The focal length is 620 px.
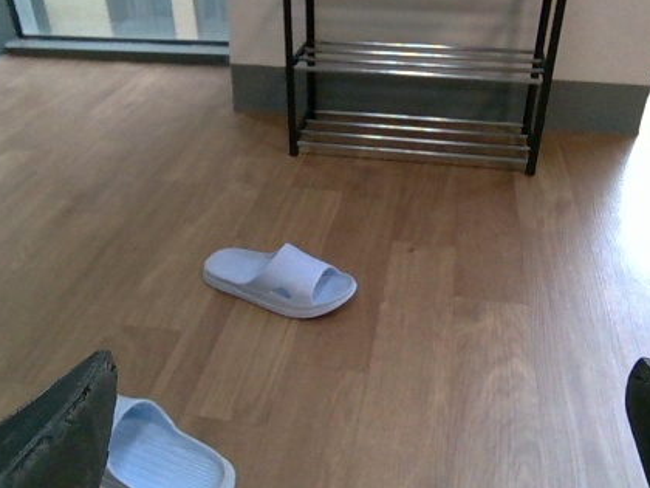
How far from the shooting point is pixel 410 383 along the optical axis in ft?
2.63

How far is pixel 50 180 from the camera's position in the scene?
49.10 inches

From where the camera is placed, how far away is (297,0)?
1.38 meters

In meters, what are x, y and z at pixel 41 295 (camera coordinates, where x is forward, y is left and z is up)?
(0.945, 0.437, -0.079)

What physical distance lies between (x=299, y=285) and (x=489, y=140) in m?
0.75

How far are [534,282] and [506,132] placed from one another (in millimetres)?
600

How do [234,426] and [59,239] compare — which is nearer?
[234,426]

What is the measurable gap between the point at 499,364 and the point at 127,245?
0.64 m

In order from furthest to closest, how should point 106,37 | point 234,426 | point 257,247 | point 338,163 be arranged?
point 106,37 > point 338,163 > point 257,247 > point 234,426

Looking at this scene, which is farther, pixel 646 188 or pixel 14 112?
pixel 14 112

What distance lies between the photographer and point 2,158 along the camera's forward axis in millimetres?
1326

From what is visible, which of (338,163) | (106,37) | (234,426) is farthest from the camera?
(106,37)

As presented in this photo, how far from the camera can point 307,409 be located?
0.77m

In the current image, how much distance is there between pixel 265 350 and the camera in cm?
85.0

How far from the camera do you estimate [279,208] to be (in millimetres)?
1164

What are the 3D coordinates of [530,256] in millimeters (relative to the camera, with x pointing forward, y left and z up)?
(1038, -345, -21)

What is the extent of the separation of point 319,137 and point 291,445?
2.791 feet

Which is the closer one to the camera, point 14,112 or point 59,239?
point 59,239

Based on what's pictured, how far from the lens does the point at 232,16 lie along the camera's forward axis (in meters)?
1.44

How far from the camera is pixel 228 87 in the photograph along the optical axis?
1.71 m

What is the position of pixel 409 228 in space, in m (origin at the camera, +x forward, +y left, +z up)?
(1.109, -0.151, 0.028)

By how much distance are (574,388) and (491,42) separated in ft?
2.87

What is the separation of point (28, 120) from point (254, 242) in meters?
0.82
